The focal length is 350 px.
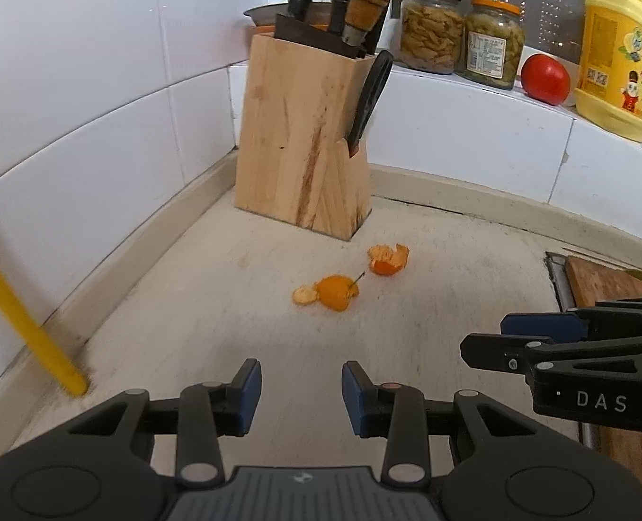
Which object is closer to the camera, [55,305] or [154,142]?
[55,305]

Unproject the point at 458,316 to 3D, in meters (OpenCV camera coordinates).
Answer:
(0.127, 0.050, 0.305)

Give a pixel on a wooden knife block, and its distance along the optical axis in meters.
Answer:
[304, 147], 0.342 meters

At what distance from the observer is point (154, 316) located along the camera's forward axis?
29.5 cm

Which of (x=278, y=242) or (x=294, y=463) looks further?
(x=278, y=242)

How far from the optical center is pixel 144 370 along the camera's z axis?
250 millimetres

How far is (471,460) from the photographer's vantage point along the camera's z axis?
2.34 inches

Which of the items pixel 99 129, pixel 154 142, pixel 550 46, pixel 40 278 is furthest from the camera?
pixel 550 46

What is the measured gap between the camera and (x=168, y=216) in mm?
369

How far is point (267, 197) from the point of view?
0.404 meters

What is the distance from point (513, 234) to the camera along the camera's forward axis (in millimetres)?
414

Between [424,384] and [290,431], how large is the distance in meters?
0.108

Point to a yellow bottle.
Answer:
[621,53]

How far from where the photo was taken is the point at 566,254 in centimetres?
38.5

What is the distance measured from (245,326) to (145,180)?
19.2 cm

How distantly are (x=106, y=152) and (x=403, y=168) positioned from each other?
1.160 feet

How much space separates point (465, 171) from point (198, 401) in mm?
432

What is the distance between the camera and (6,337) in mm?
190

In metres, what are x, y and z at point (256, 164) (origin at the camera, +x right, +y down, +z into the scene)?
(-0.071, -0.108, 0.383)

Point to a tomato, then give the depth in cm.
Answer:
(544, 79), 33.0 cm
